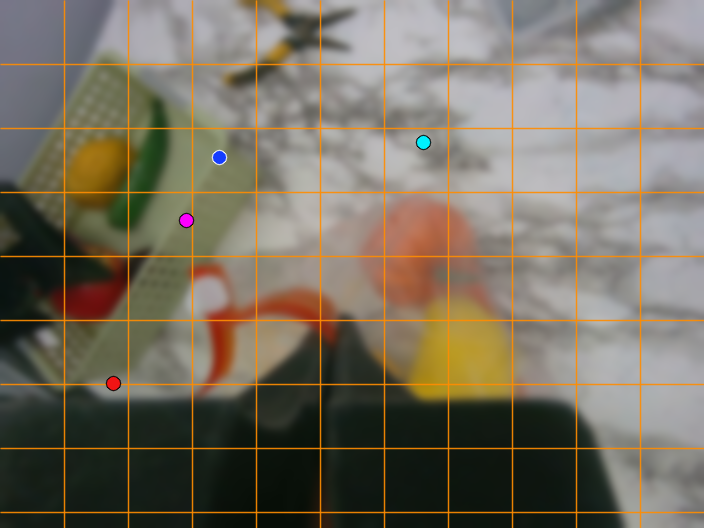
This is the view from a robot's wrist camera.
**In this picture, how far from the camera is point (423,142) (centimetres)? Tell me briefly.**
From the lens, point (423,142) is about 41 cm away.

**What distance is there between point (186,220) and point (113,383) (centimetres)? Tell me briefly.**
A string stretched from point (186,220) to point (113,383) would measure 23 cm.

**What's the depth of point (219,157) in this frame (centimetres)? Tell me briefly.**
The z-distance from the camera to point (219,157) is 38 cm.

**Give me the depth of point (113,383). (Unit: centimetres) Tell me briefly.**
Point (113,383) is at a depth of 49 cm.

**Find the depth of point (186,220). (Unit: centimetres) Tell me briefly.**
In this image, the depth of point (186,220) is roughly 40 cm.

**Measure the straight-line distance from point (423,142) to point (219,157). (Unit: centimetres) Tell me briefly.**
Point (423,142) and point (219,157) are 19 cm apart.

